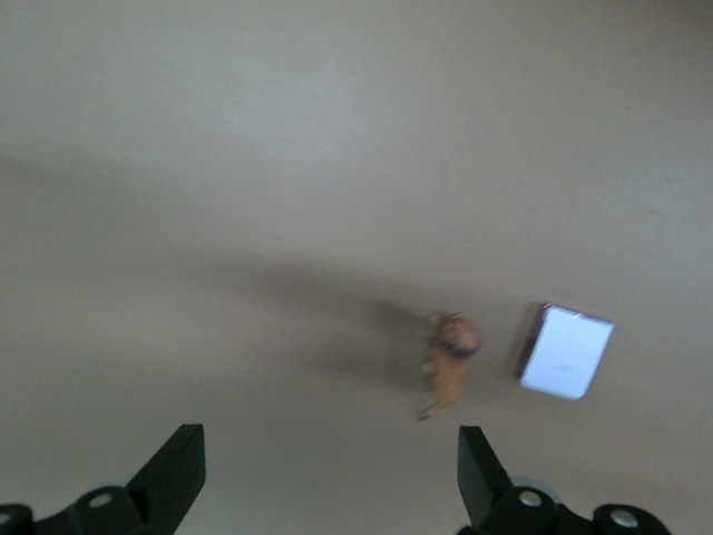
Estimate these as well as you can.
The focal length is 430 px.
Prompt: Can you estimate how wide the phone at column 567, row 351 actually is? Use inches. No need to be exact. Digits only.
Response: 3

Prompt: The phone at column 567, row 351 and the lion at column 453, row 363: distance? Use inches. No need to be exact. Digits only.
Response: 5

